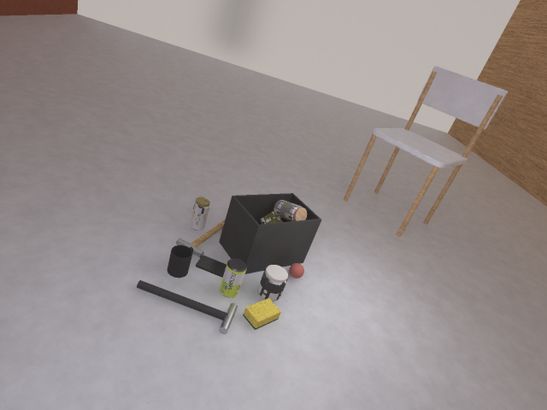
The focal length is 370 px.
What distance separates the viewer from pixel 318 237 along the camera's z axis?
1.745m

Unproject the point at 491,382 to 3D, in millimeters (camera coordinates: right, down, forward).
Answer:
(748, 607, 1255)

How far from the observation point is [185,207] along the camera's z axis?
5.342 ft

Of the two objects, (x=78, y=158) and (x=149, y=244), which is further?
(x=78, y=158)

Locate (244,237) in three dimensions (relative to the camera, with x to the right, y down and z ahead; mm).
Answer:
(-107, 119, 1328)

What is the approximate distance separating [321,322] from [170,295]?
516 millimetres

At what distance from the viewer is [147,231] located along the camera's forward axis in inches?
55.09

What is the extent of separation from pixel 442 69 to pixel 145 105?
1.957 metres

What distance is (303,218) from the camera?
56.83 inches

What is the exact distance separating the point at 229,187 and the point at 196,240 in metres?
0.569

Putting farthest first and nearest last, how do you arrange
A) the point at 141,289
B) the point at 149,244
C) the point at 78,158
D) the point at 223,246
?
the point at 78,158, the point at 223,246, the point at 149,244, the point at 141,289

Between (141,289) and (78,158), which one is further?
(78,158)

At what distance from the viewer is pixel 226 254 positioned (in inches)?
56.03

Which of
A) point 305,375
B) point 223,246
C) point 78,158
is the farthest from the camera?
point 78,158

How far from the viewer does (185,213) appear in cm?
158.9

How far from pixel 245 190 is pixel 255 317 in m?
0.924

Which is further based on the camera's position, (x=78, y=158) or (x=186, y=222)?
(x=78, y=158)

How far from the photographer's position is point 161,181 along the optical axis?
69.40 inches

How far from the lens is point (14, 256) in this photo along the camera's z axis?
1.108m

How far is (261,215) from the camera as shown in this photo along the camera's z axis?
1521 millimetres

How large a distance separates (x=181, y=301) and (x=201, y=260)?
0.229 meters

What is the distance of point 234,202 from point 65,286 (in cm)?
60.3

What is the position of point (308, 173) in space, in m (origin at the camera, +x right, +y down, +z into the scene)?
(0.235, -0.207, 2.431)
